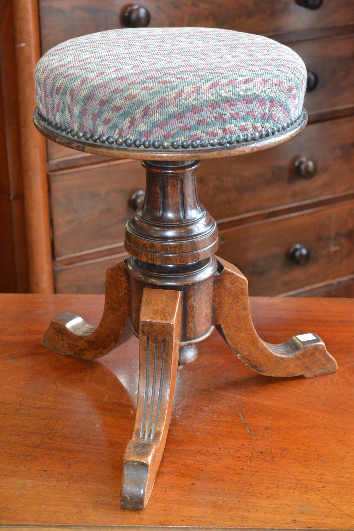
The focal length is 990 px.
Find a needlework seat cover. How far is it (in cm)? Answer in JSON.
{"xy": [169, 85], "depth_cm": 109.0}
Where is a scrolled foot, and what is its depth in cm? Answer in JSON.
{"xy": [152, 393], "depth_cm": 126.6}
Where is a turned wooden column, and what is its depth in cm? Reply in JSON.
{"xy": [175, 248], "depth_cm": 125.1}
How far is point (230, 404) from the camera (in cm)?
135.9
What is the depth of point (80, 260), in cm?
181.5
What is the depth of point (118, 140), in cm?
110.7
